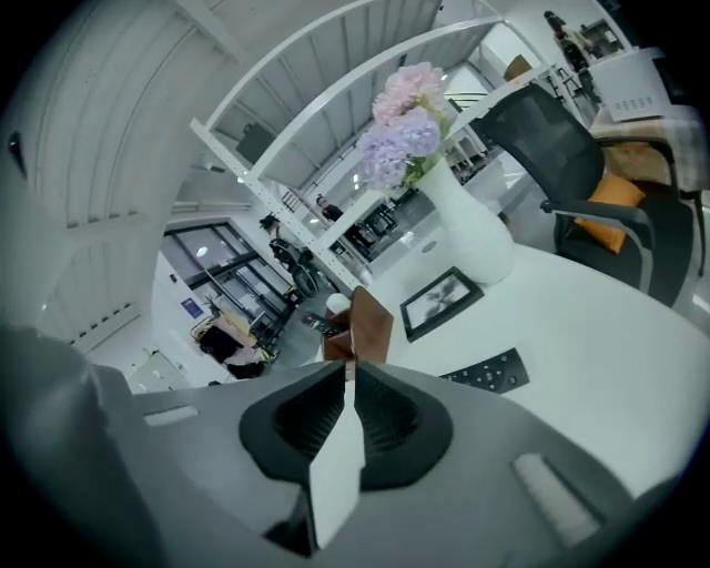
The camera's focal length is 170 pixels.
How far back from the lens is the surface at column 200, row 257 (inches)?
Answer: 142.5 inches
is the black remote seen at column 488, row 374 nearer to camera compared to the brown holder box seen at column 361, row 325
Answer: yes
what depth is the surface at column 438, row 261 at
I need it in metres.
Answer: 0.413 metres
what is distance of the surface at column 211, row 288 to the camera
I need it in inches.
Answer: 136.6 inches
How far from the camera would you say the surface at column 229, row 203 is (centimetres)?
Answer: 461.6 centimetres
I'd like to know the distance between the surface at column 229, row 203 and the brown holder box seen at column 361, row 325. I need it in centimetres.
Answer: 645.7 centimetres
